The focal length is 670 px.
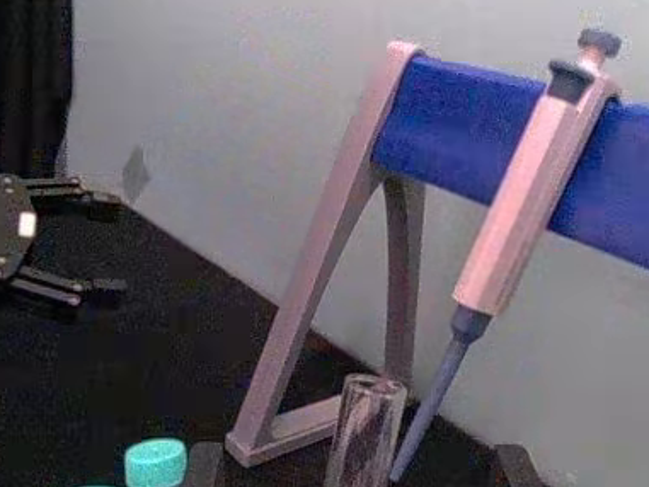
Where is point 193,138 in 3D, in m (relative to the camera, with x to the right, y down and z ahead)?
(-0.148, -0.118, 0.760)

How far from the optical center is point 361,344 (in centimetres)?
59.6

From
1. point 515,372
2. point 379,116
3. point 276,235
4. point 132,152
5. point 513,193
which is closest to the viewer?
point 513,193

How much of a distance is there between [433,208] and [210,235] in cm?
31.4

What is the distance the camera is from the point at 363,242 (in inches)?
23.07

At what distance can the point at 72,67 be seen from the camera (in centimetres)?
96.0

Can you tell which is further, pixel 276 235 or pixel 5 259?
pixel 276 235

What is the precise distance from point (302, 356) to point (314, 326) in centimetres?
6.0

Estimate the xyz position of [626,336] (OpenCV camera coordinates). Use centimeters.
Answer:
(19.3, 5.9, 42.5)

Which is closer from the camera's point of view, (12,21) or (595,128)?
(595,128)

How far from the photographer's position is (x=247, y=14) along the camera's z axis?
26.12 inches

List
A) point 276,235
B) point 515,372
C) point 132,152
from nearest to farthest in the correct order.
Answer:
point 515,372, point 276,235, point 132,152

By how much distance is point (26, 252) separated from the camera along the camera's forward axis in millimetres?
374

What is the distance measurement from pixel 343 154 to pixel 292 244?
10.12 inches

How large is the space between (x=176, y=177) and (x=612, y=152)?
1.900 ft

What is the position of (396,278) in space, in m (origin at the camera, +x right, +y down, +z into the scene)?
(0.052, 0.025, 0.485)

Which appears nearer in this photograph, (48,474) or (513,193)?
(513,193)

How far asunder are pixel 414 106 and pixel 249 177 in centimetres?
33.2

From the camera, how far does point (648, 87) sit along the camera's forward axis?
1.309 ft

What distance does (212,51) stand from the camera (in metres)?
0.71

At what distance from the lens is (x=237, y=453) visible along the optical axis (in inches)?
17.00

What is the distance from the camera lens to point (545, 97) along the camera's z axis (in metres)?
0.29

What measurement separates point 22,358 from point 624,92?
0.46m
